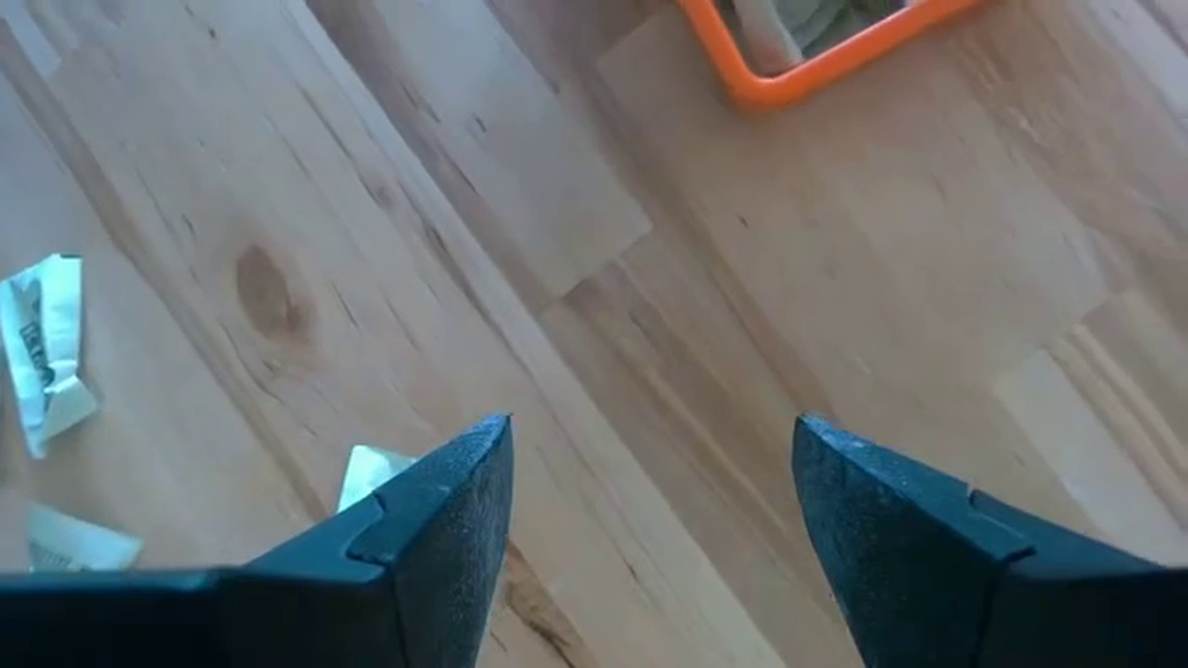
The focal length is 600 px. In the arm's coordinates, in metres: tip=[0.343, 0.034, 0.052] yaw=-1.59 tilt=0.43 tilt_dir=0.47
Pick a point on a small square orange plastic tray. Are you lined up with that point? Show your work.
Small square orange plastic tray: pixel (756, 91)
Where the gripper would land: (688, 407)
Gap right in the image: about 0.017 m
Gap up in the image: about 0.064 m
Image right, in the arm's axes = (cos(yaw), sin(yaw)) = (cos(-1.59), sin(-1.59)) = (-0.019, -1.000)
Image up, in the arm's axes = (-sin(yaw), cos(yaw)) = (1.000, -0.019)
Move = gap right * image right + gap up * image up = 0.017 * (-0.019, -1.000) + 0.064 * (1.000, -0.019) = (0.064, -0.018) m
New position = tip + move = (0.343, 0.034) + (0.064, -0.018) = (0.407, 0.016) m
Distance to move = sqrt(0.064^2 + (-0.018)^2) = 0.066 m
Lined up (within 0.02 m)? 0.066 >= 0.02, so no
